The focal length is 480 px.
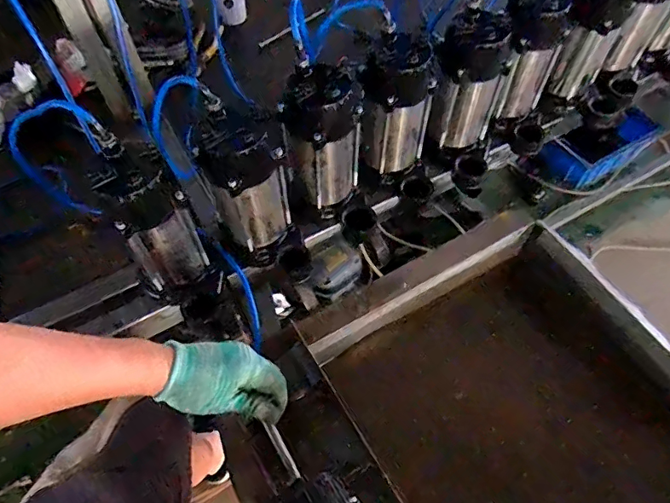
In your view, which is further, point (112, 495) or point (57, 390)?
point (112, 495)

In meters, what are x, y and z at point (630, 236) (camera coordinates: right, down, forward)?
(0.994, -0.050, 1.630)

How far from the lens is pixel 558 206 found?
169.7 centimetres

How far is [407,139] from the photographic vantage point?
740 millimetres

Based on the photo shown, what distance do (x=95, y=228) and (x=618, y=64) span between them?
0.966 m

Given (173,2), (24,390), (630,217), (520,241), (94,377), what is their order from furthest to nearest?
(630,217) > (173,2) > (520,241) > (94,377) > (24,390)

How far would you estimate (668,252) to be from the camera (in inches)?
62.57

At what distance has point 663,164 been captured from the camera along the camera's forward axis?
65.25 inches

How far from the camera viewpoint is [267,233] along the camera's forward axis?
2.251 ft

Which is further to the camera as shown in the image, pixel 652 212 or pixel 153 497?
pixel 652 212

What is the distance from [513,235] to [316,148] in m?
0.355

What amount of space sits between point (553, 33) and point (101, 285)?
2.512ft

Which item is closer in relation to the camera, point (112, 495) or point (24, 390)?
point (24, 390)

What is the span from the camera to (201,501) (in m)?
1.238

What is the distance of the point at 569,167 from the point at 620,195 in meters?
0.302

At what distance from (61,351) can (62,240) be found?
1.395 feet

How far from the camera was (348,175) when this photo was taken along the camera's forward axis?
0.720 m

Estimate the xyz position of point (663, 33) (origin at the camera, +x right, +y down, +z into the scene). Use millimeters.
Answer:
(606, -401, 892)

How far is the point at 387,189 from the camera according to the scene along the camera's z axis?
781mm

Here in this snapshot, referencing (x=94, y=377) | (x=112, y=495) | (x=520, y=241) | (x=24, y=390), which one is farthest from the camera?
(x=520, y=241)

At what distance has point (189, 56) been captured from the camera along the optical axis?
0.989 metres

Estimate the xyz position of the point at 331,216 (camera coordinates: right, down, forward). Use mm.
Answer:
(-6, -56, 761)

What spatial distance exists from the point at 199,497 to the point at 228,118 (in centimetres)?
105.4
